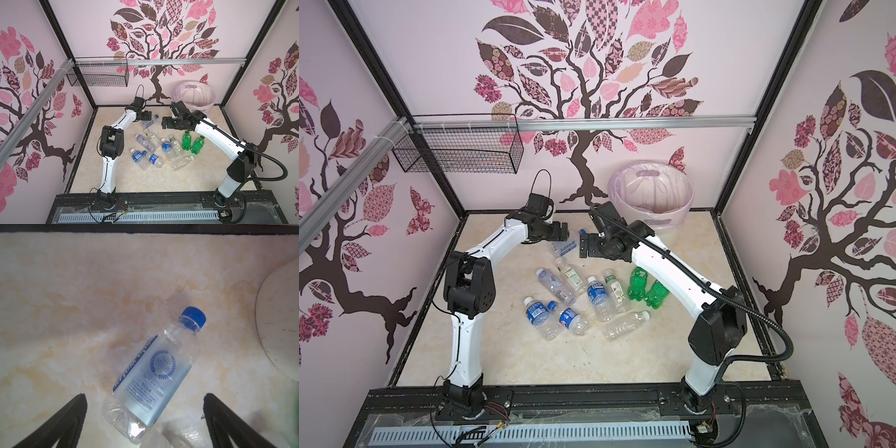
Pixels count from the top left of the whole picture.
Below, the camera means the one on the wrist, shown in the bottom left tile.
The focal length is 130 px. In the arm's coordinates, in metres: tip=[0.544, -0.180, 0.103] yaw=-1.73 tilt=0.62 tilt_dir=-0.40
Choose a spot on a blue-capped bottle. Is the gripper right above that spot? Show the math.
Blue-capped bottle: at (156, 371)
Spot straight below the gripper: (137, 389)
Gap right in the picture ≈ 0.021 m
Gap up in the picture ≈ 0.015 m
Picture right, in the arm's axes = (cos(yaw), sin(yaw)) = (cos(-1.73), sin(-1.73)) = (-0.159, -0.987)
Picture up, in the arm's axes = (-sin(yaw), cos(yaw)) = (0.987, -0.159)
Move = gap right × picture right + gap up × picture up = 0.021 × (-0.159, -0.987) + 0.015 × (0.987, -0.159) = (0.011, -0.023) m
New position = tip + move = (0.544, -0.180) + (0.011, -0.023) = (0.555, -0.203) m
Length of the move = √(0.011² + (-0.023)²) = 0.025 m
Lined up (within 0.02 m)? 0.025 ≥ 0.02, so no
